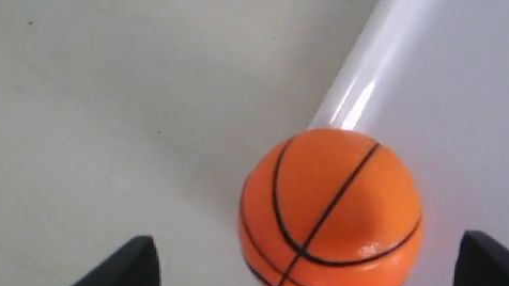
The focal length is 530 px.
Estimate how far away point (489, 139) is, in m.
0.19
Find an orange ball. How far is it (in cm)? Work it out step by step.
Pixel: (329, 220)
Edges: (238, 222), (422, 222)
Size in pixels = 422 - 238 = 184 px
True size ~ 5.4 cm
Depth = focal length * true size / size in pixels = 530 * 5.4 / 184 = 15.6 cm
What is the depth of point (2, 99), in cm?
26.9
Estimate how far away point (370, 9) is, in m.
0.21
